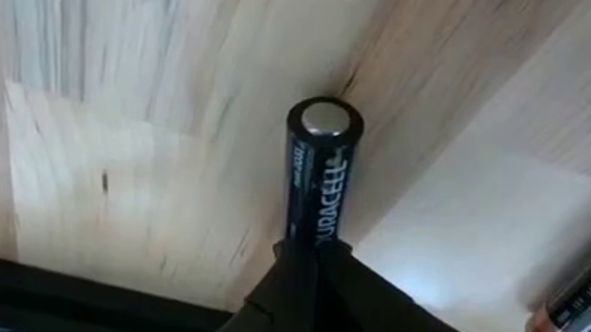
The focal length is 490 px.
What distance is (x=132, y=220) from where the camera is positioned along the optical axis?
0.399 feet

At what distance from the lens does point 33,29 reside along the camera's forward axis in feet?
0.271

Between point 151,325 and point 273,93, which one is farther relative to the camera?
point 151,325

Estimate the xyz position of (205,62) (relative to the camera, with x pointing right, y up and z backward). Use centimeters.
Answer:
(-1.6, 1.9, -8.7)

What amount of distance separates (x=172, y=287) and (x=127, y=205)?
0.130 feet

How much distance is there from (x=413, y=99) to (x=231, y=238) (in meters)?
0.060

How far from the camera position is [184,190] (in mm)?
113

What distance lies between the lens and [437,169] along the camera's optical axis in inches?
4.14

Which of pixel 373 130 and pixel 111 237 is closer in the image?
pixel 373 130

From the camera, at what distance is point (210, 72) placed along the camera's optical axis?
88 mm

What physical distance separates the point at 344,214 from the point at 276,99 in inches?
1.48

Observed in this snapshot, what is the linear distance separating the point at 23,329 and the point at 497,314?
0.141 meters

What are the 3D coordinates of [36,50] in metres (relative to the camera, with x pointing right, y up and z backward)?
(-0.047, 0.021, -0.085)

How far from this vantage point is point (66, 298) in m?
0.141

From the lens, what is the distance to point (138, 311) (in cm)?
14.6

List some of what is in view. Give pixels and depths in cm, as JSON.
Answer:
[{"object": "black battery", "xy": [320, 183], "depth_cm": 8.7}]

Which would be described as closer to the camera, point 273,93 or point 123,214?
point 273,93

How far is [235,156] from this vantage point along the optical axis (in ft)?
0.341
